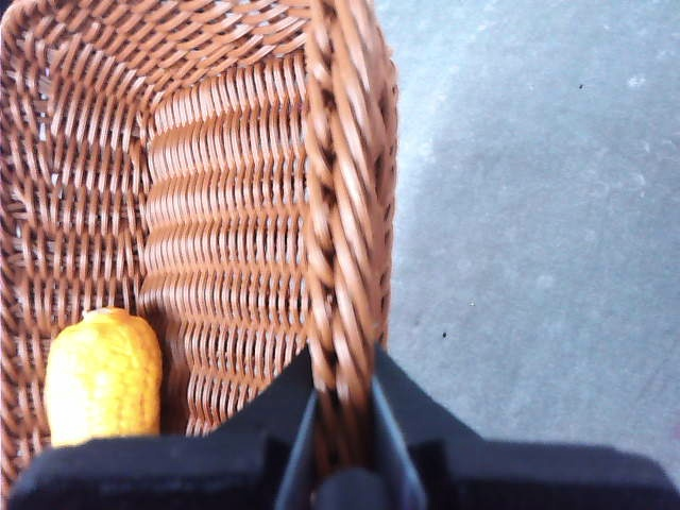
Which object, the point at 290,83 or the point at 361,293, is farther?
the point at 290,83

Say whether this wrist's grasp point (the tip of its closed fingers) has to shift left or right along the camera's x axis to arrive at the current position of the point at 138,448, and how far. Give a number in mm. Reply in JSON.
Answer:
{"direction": "left", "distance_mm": 24}

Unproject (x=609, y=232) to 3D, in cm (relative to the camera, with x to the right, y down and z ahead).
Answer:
(18.9, -1.5, 34.9)

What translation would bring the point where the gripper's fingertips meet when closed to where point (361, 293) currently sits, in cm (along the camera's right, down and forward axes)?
(0.3, -1.8, -4.1)

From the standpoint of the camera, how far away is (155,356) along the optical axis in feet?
0.658

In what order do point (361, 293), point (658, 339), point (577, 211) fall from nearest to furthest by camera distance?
1. point (361, 293)
2. point (658, 339)
3. point (577, 211)

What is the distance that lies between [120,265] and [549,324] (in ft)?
0.915

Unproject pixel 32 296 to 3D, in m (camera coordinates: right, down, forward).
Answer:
(-0.134, 0.018, 0.204)

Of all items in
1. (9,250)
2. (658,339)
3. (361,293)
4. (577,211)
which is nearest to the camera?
(361,293)

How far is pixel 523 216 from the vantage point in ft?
1.241

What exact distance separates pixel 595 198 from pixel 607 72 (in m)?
0.116

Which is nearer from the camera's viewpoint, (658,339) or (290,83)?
(290,83)

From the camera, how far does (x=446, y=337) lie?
14.42 inches

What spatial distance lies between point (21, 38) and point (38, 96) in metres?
0.023

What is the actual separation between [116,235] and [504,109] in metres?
0.333

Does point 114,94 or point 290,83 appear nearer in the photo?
point 290,83

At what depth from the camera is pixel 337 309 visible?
0.094 meters

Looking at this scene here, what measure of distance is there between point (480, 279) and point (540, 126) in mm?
141

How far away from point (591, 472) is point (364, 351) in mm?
47

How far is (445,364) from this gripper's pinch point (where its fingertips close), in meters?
0.243

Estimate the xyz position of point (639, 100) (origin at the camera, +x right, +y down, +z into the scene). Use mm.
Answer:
(227, -120, 376)

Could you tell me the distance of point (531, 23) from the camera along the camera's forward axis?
44.3 centimetres

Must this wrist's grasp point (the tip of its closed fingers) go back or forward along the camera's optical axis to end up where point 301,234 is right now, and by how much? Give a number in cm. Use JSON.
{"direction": "forward", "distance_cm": 4.6}

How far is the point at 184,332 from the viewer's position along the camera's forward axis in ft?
0.669

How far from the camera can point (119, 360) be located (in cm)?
18.5

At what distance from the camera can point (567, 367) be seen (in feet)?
1.072

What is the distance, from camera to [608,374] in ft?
1.036
